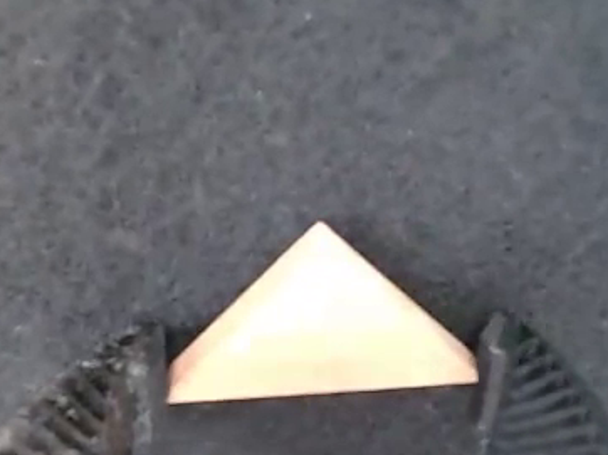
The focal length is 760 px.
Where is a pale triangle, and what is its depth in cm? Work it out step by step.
Pixel: (314, 319)
Edge pixels: (311, 227), (323, 393)
Size in pixels = sqrt((323 - 311)**2 + (393 - 227)**2) = 166 px
Real size ~ 2.4 cm
Distance from the camera = focal length * real size / size in pixels = 760 * 2.4 / 166 = 11.0 cm
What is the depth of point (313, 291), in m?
0.107
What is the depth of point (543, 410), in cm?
9.9
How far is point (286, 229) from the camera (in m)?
0.109
